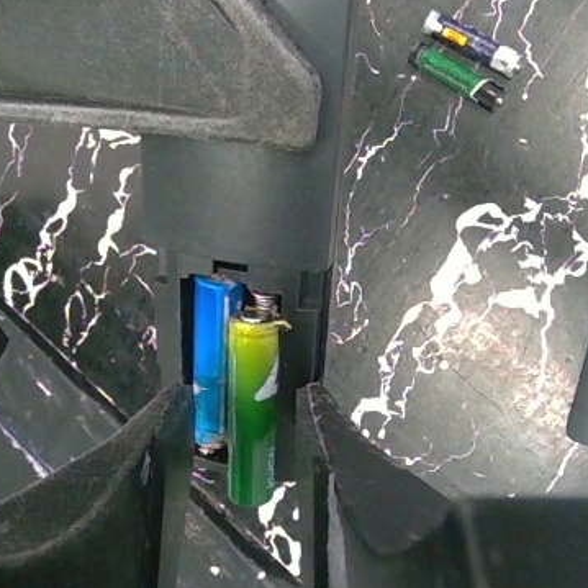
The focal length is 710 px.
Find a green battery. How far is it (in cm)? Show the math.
Location: (438, 63)
Edge pixels: (415, 49), (502, 100)
Apparent span = sqrt((502 - 415)^2 + (100 - 49)^2) = 101 px
Actual span ≈ 4.2 cm
Depth = focal length * actual span / apparent span = 710 * 4.2 / 101 = 29.5 cm
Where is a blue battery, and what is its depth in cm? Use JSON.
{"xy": [217, 292], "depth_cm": 14.0}
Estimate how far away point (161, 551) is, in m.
0.11
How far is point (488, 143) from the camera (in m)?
0.30
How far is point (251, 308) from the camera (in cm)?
14.4
